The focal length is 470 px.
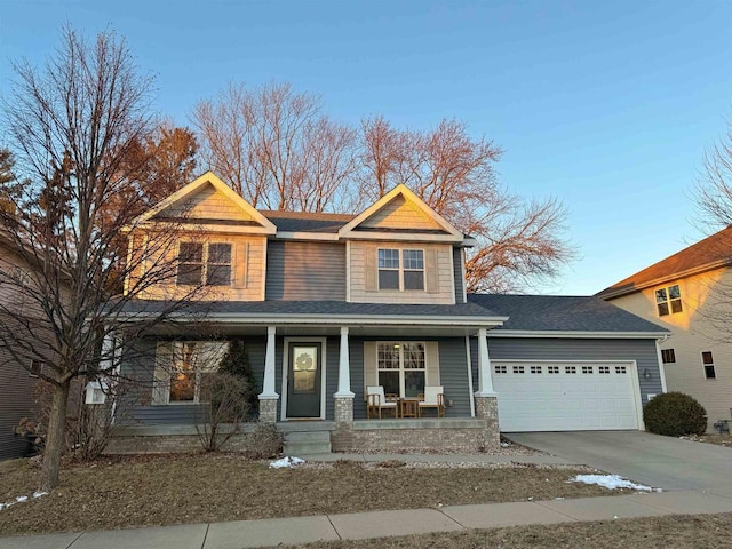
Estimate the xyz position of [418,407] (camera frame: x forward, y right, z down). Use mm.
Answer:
(11430, 1278, 3272)

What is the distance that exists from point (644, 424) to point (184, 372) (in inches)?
483

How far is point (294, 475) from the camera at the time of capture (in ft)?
24.4

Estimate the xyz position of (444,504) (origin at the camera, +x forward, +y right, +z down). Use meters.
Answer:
(5.96, 1.00, 2.95)

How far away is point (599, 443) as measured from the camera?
11.1 m

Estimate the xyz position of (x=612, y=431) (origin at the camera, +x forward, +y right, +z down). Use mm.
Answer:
(12805, 6780, 4326)

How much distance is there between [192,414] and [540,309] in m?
10.6

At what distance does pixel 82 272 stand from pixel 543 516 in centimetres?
691

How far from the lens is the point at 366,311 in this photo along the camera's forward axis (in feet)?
36.2

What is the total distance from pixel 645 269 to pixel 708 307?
5461 mm

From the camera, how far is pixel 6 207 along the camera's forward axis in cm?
648

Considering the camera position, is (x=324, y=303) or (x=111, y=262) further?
(x=324, y=303)

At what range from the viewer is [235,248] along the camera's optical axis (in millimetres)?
12109

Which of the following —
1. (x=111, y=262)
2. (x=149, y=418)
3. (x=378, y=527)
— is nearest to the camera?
(x=378, y=527)

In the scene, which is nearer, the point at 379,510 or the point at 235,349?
the point at 379,510

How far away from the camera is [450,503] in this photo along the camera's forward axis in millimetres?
6012

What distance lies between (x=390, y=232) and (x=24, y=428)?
30.2 feet

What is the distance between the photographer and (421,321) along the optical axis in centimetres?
1092

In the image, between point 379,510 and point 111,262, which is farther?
point 111,262

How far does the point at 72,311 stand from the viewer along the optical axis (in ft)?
21.7

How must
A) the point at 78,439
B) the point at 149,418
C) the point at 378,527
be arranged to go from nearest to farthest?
the point at 378,527, the point at 78,439, the point at 149,418

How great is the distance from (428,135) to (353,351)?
16.1 m

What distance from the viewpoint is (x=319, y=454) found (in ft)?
31.0
